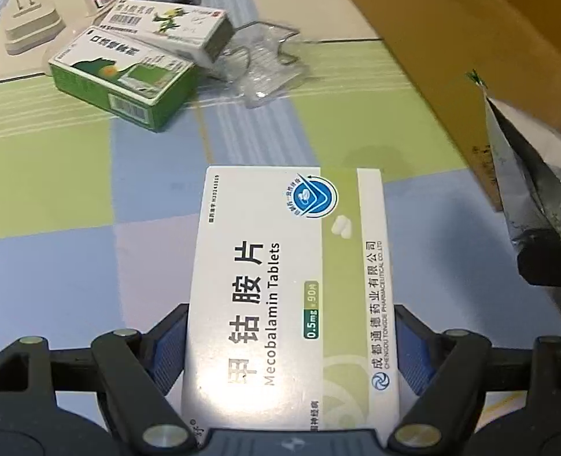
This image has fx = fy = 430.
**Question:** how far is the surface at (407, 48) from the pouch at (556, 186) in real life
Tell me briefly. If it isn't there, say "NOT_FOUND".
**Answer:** Just about 266 mm.

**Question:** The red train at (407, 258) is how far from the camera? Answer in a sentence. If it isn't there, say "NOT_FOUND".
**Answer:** NOT_FOUND

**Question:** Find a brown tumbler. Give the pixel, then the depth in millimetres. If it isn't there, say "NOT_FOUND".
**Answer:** NOT_FOUND

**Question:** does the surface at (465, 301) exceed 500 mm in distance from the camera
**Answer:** no

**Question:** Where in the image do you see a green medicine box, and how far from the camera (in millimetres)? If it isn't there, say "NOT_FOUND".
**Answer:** (122, 83), 286 mm

